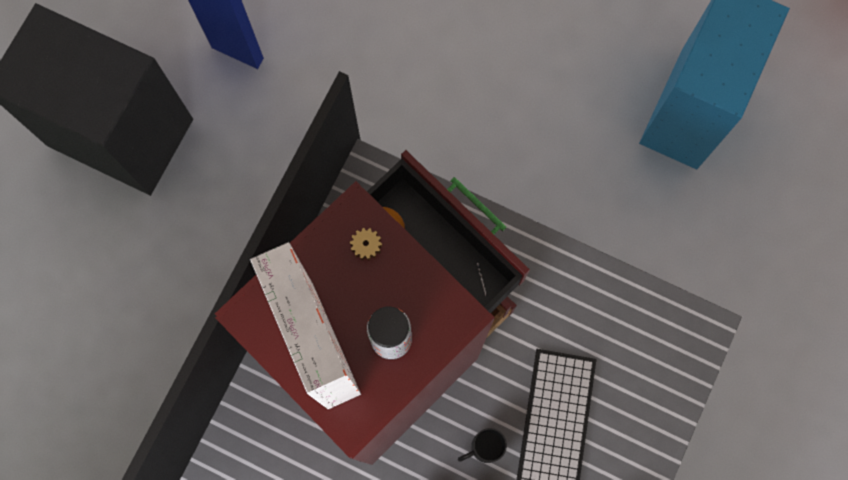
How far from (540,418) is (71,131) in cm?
137.6

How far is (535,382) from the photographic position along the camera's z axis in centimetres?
226.6

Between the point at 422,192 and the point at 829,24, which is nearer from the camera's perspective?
the point at 422,192

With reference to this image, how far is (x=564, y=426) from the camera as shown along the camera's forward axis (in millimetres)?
2242

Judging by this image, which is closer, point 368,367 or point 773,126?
point 368,367

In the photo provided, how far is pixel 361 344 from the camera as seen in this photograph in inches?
66.82

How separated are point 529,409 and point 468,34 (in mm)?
1399

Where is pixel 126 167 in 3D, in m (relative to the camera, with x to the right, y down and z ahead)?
(-0.801, -0.195, 2.863)

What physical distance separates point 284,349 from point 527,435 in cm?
74.0

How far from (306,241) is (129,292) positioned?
1492 mm

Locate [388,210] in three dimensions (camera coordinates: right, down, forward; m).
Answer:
(-0.060, -0.050, 1.801)

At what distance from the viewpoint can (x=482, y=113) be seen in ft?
10.450

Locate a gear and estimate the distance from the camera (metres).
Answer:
[364, 239], 1.715 metres

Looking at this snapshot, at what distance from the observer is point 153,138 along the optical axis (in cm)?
295.1

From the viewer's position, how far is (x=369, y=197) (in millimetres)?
1751

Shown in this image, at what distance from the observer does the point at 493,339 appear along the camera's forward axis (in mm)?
2300

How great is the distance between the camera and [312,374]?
1.385 metres

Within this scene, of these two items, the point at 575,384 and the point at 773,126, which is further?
the point at 773,126

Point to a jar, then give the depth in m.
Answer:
[389, 332], 1.559 m
